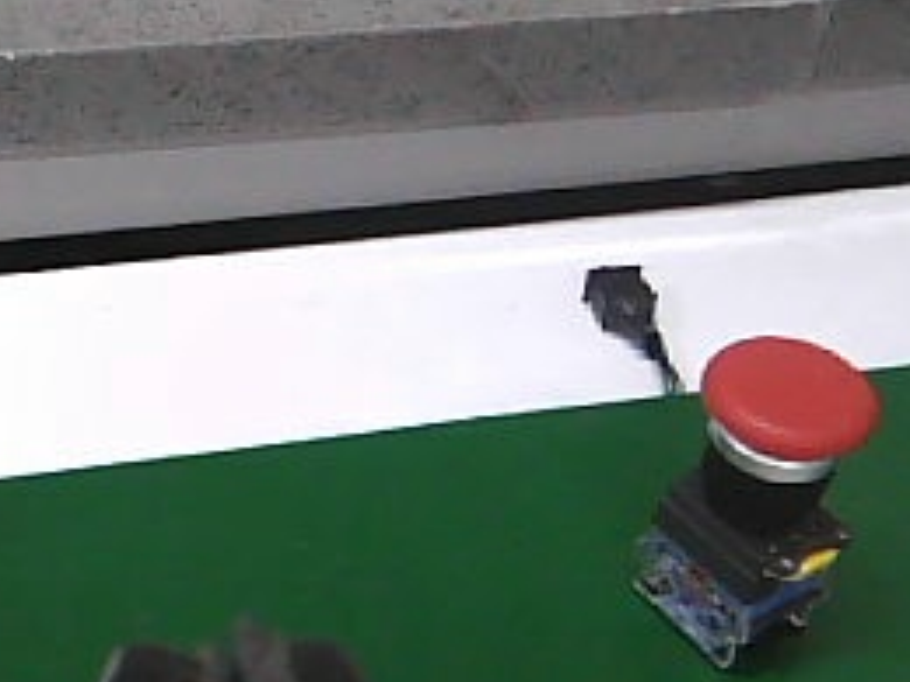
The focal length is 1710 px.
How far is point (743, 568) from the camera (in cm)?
39.6
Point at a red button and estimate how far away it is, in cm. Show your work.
Location: (789, 396)
Edge pixels: (711, 360), (867, 438)
Apparent size = sqrt((867 - 711)^2 + (438 - 360)^2) = 174 px
True size ≈ 3.8 cm
Distance = focal length * true size / apparent size = 1710 * 3.8 / 174 = 37.3 cm
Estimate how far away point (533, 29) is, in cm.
60.9
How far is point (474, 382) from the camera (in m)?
0.604
